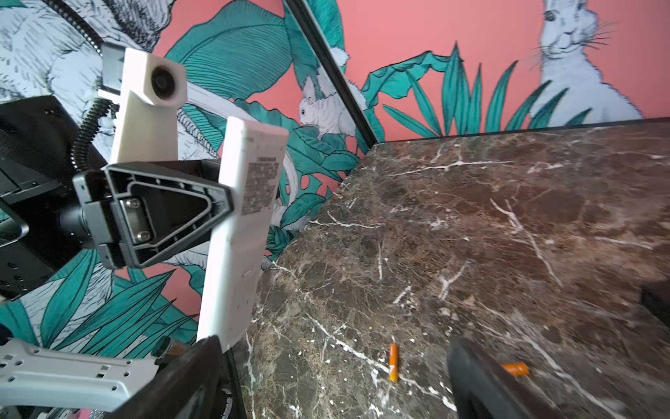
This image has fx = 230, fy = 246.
Q1. Next: pixel <609, 328> or pixel <239, 395>, which is closer to the camera?
A1. Pixel <609, 328>

Q2. What is the depth value of pixel <366, 54>?
A2. ~64.5 cm

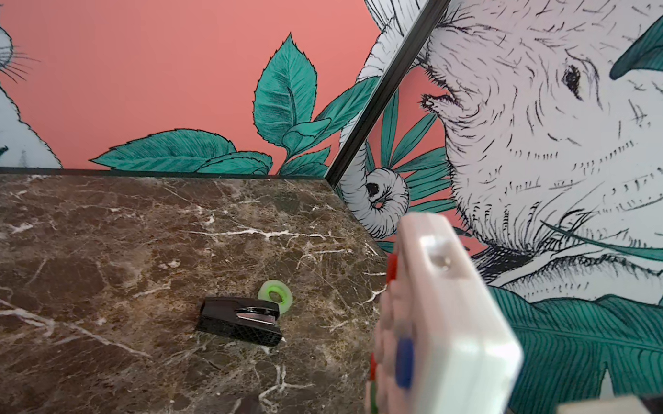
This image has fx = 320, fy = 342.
Q3. Next: pixel <43, 78> or pixel <567, 205>, which is closer to the camera?
A3. Pixel <43, 78>

Q4. What is the depth value of pixel <491, 30>?
A4. ~65.5 cm

